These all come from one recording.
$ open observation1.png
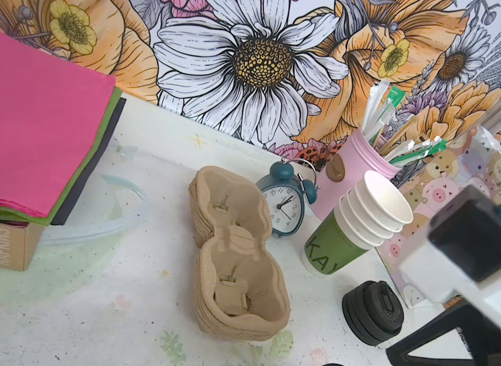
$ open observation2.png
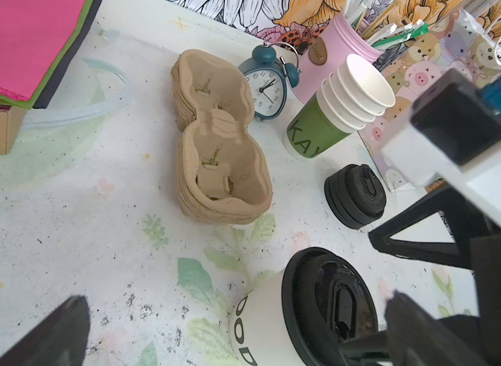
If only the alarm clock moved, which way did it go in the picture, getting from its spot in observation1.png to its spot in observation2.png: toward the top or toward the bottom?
toward the top
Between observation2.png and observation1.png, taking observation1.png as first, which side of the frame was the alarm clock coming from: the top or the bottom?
the bottom
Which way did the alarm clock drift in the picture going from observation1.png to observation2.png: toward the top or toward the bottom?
toward the top
